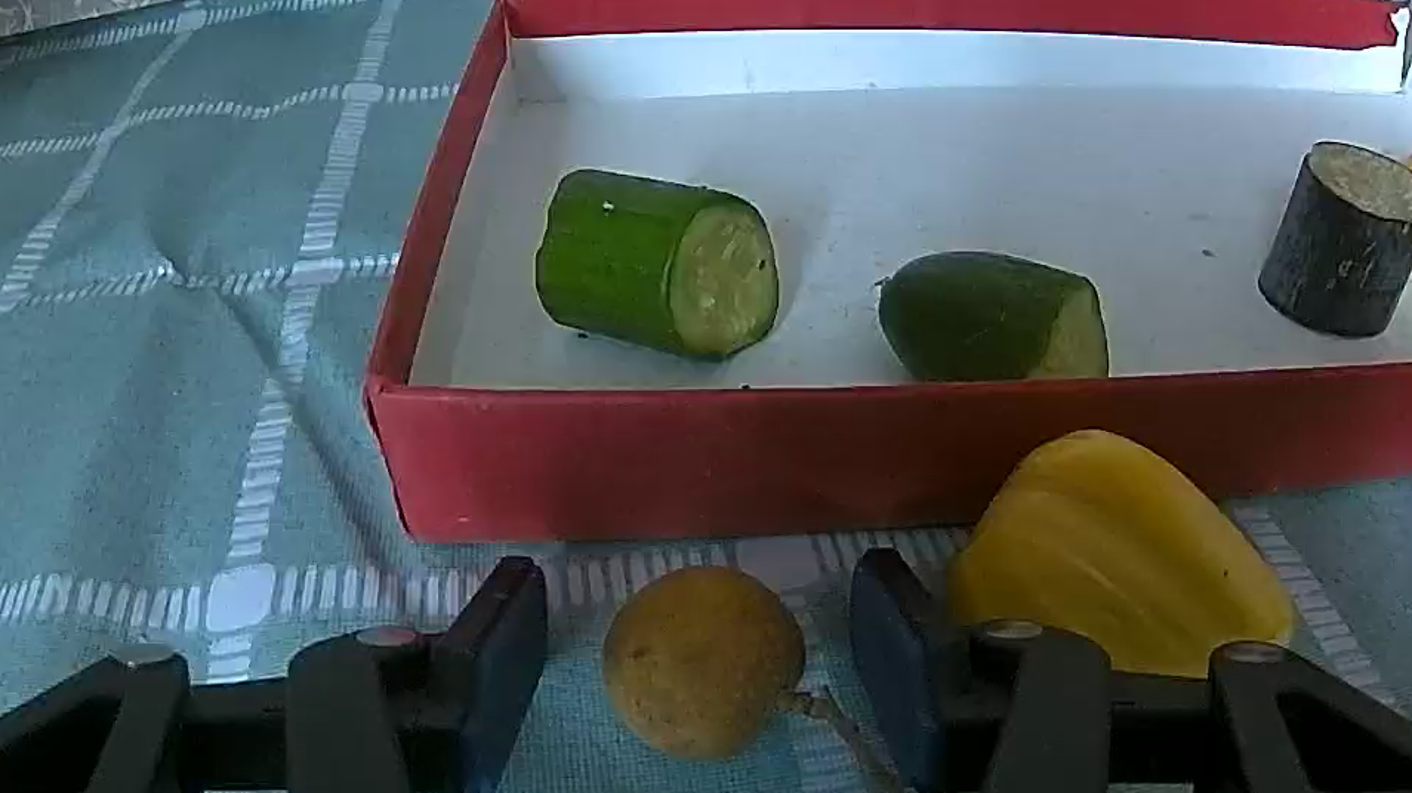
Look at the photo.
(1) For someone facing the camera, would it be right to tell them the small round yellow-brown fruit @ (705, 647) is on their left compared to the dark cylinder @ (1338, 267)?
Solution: No.
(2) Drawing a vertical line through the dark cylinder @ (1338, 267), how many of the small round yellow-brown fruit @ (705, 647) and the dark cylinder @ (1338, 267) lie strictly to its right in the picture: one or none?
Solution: None.
